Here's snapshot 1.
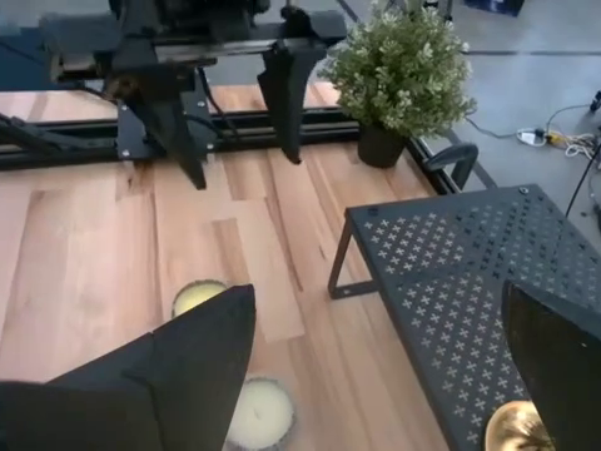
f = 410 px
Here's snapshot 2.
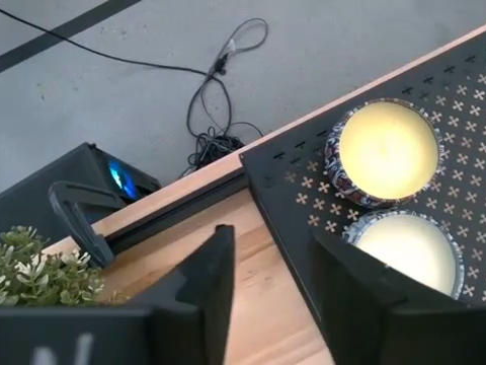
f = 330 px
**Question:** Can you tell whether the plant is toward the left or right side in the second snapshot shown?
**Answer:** left

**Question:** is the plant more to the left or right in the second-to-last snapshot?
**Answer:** right

